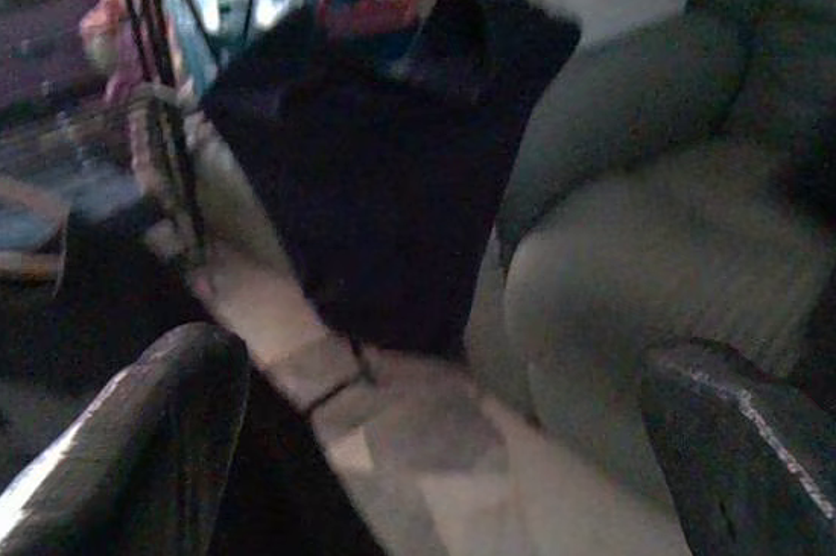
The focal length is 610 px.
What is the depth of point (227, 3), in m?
1.021
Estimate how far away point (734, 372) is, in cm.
7.8
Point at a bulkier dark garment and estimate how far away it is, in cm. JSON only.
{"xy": [315, 97], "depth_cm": 51.2}
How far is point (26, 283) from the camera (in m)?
0.335
